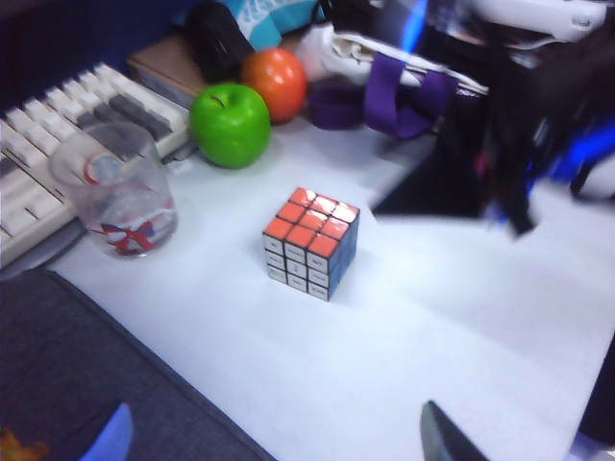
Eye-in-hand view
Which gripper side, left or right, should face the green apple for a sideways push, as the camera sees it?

left

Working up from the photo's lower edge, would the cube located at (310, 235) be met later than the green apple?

no

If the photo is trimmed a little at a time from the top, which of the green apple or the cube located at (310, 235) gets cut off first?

the green apple

